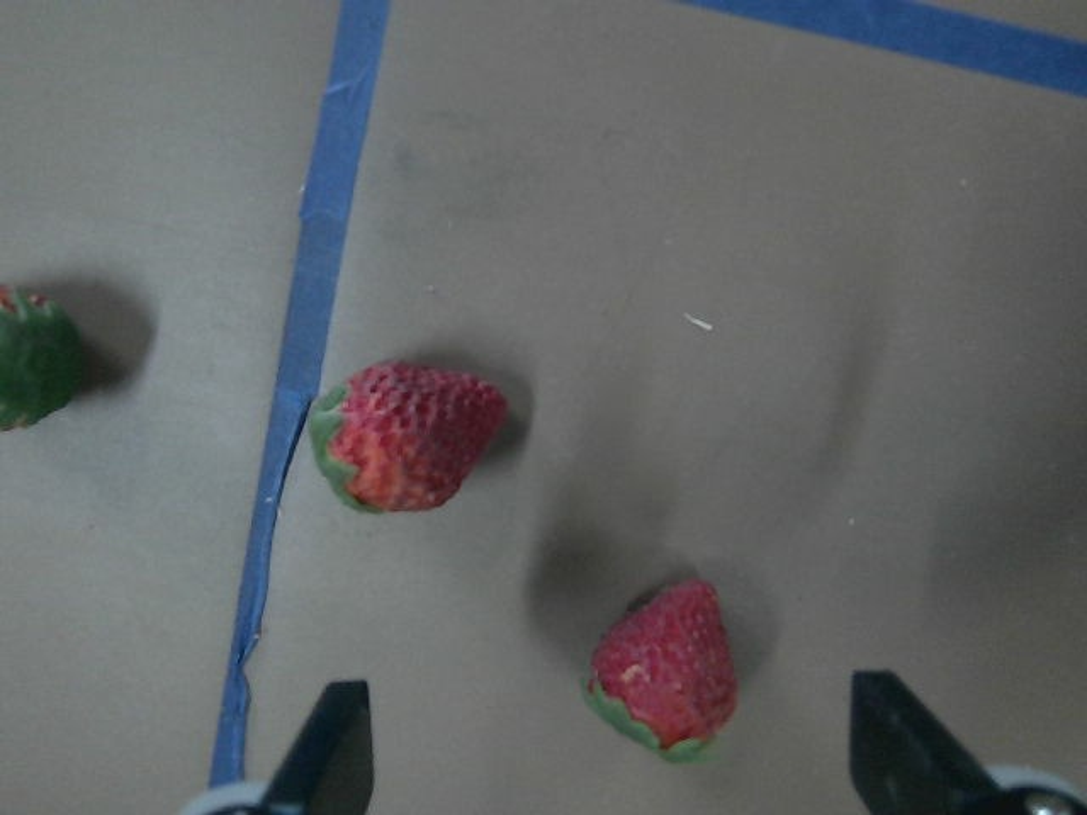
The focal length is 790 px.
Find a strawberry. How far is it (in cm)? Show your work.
Position in the image: (401, 432)
Edge pixels: (311, 436), (493, 436)
Span in the image = 493 − 311 = 182 px
Real span ≈ 3.7 cm
Depth = focal length × real span / span in the image = 790 × 3.7 / 182 = 16.1 cm
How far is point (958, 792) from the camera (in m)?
0.110
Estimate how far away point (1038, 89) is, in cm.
15.8
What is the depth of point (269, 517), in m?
0.186
